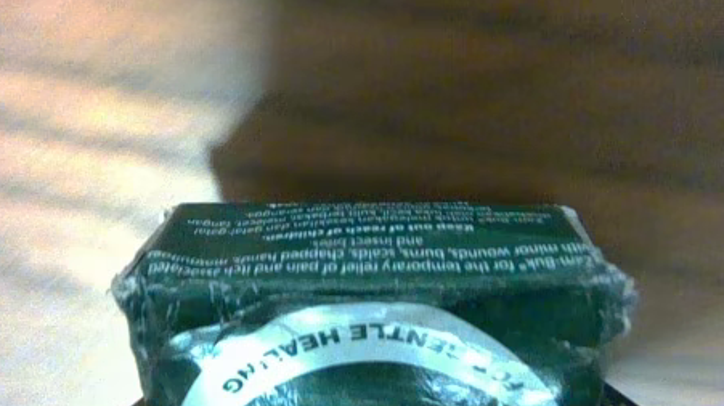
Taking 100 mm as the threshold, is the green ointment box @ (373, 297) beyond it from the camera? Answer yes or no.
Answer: No.
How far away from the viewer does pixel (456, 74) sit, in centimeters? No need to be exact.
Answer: Roughly 8 cm.
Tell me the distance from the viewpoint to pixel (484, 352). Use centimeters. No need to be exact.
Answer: About 6 cm from the camera.
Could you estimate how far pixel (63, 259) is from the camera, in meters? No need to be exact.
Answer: Looks like 0.10 m.
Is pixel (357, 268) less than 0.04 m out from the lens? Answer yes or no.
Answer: No.
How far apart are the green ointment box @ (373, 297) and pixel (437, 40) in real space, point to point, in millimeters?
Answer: That's roughly 40 mm.
